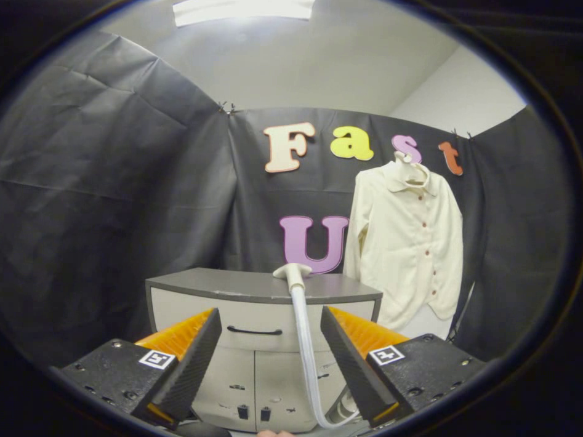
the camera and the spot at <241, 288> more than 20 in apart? Nope
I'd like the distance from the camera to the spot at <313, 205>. 92.7 cm
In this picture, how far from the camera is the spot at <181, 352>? 7.2 cm
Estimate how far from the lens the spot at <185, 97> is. 60.8 cm
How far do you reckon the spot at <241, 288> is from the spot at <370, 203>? 44.3 cm
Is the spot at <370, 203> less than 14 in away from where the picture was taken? Nope
